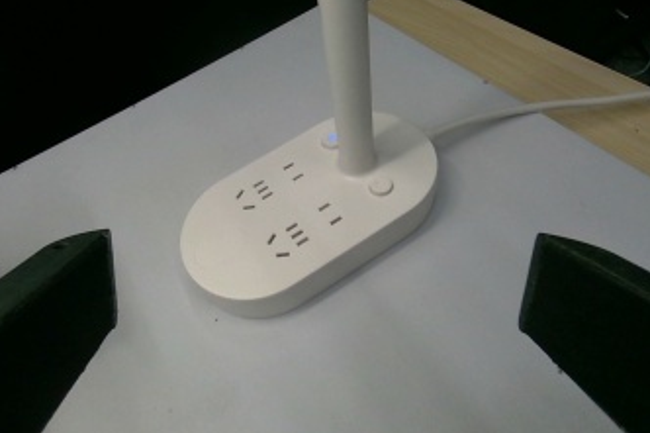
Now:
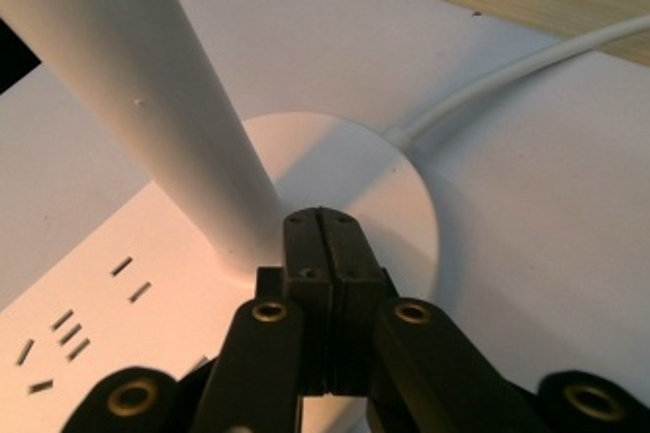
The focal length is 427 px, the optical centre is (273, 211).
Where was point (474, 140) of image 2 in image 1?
[467, 144]
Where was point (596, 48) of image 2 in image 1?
[542, 110]
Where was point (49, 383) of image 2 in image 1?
[253, 206]
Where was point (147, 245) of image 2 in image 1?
[301, 158]
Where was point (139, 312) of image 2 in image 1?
[298, 185]
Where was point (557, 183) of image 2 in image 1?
[501, 169]
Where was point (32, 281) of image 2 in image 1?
[216, 176]
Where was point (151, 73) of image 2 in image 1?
[361, 84]
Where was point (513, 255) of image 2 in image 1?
[472, 196]
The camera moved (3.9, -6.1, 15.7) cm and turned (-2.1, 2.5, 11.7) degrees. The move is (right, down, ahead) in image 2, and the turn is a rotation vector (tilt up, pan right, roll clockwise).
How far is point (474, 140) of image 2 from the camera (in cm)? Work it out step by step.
Same point in image 1: (467, 144)
Lens distortion: small
With the camera's turn undone = (467, 144) rotated by (2.1, -2.5, -11.7) degrees = (428, 93)
Parallax in y = 93 - 140 = -47 px
Pixels from centre = 93 - 211 = -118 px
Depth = (focal length × move down - pixels from centre × move ahead) / parallax = (427 × (-6.1) - (-118) × 15.7) / (-47) = (-2604.7 - (-1852.6)) / (-47) = -752.1 / (-47) = 16.0 cm
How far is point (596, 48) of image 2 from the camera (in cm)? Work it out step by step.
Same point in image 1: (542, 110)
Lens distortion: small
With the camera's turn undone = (542, 110) rotated by (2.1, -2.5, -11.7) degrees = (493, 46)
Parallax in x = 493 - 596 = -103 px
Pixels from centre = 493 - 273 = 220 px
Depth = (focal length × move right - pixels from centre × move ahead) / parallax = (427 × 3.9 - 220 × 15.7) / (-103) = (1665.3 - 3454) / (-103) = -1788.7 / (-103) = 17.4 cm
